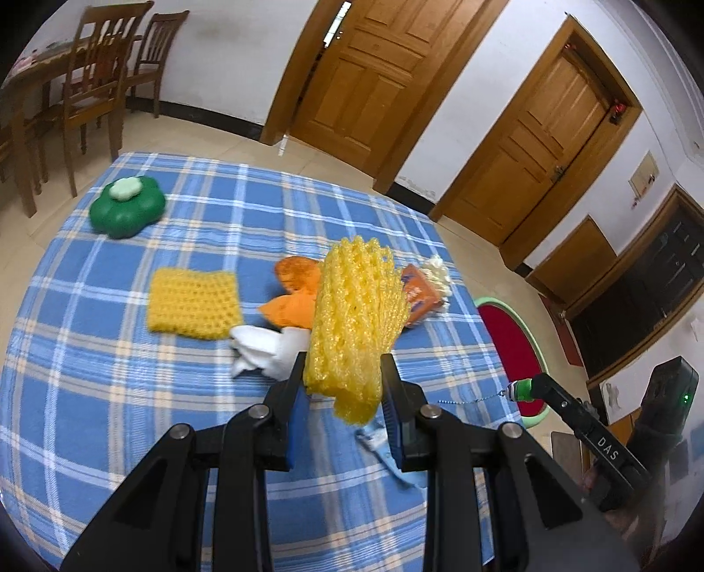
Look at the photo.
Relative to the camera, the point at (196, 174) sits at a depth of 30.7 centimetres.
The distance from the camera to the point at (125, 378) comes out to 14.0 centimetres.
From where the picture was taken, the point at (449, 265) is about 41.7 centimetres away.
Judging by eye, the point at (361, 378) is 10.1 centimetres from the camera.
